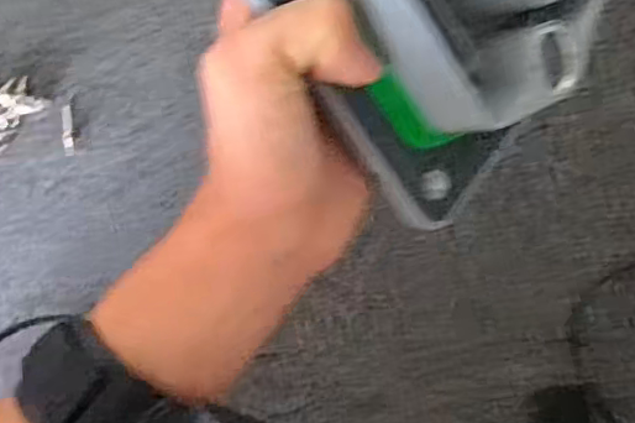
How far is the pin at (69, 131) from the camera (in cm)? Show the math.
Edges: (66, 100), (69, 155)
True size ≈ 3.5 cm
Size in pixels = √((69 − 66)² + (155 − 100)²) = 55 px
Focal length ≈ 710 px
Distance from the camera = focal length × true size / size in pixels = 710 × 3.5 / 55 = 45.2 cm
